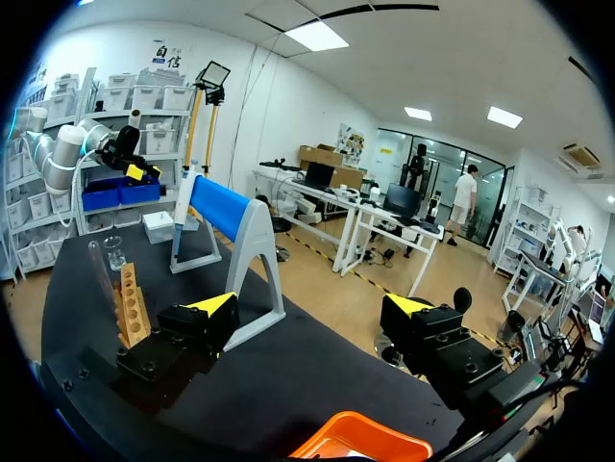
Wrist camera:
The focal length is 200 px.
Along the viewing direction, how far away is the point at (182,289)?
A: 41 cm
B: 85 cm
A
Camera-to-point at (238,275) range?
A: 28 cm
B: 59 cm
C: 266 cm
D: 125 cm
A
Is the point at (435,230) at a shallower depth than the point at (307,67)?
A: No
B: Yes
B
Which one's nearer, the point at (398,178) or the point at (415,65)?
A: the point at (398,178)
B: the point at (415,65)
B
The point at (398,178) to the point at (435,230), how far?
A: 432 cm
B: 658 cm
A
Are the camera and the point at (232,110) less than 300 cm apart?
A: Yes
B: No
A
Straight-line distance, the point at (182,289) to the point at (238,275)?
A: 59 cm
B: 27 cm
B
Judging from the image, how far is the point at (307,67) from the point at (232,110)?
A: 163 cm
B: 260 cm
C: 102 cm
D: 64 cm
A
